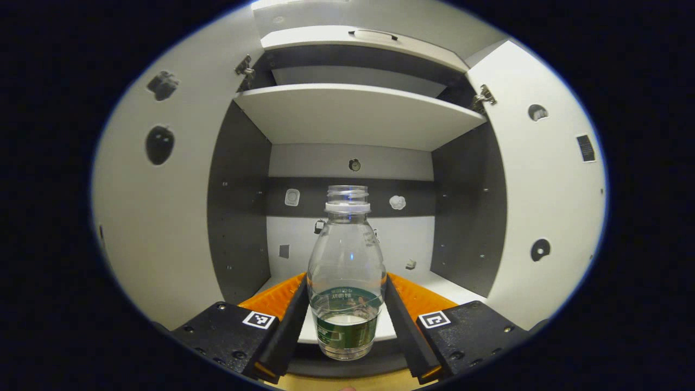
At what distance from the camera does the point at (x=227, y=210) appear, in centimetres?
23.2 centimetres
How far from the camera would you say the point at (x=465, y=271) is, in centimetres?
31.4 centimetres
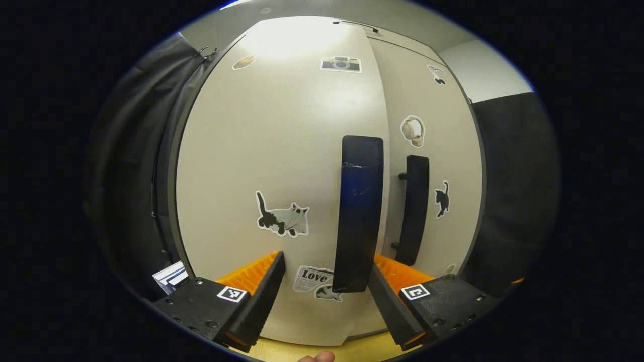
At what distance from the camera does the point at (x=330, y=247) appear, in centimetres?
13.8 centimetres
How far from the camera would you say the point at (x=282, y=133) is, in centimetres?
14.3 centimetres
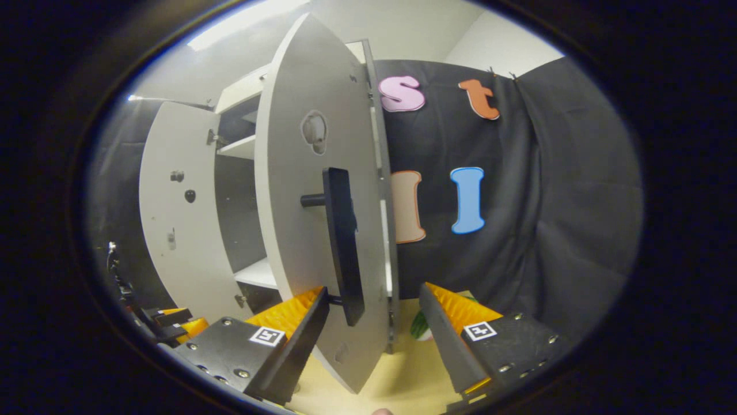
At what distance from the camera does the point at (x=246, y=132) appear, in centimetres?
52.0 centimetres
How far from the camera would you say the point at (x=418, y=155) is, in centimetres?
65.2 centimetres
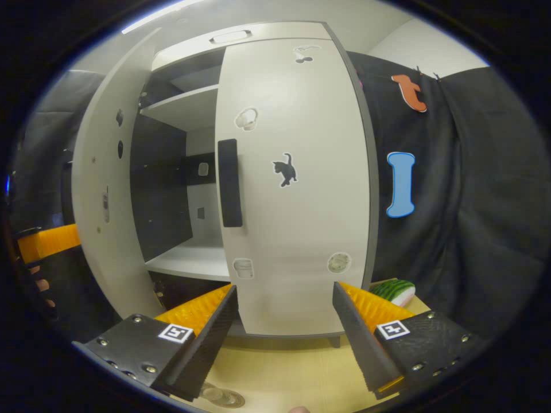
At what distance from the camera does the point at (x=150, y=214) appear, in centimetres?
39.2 centimetres
How far from the camera would you say the point at (x=383, y=172) is, in centimetres?
60.2 centimetres
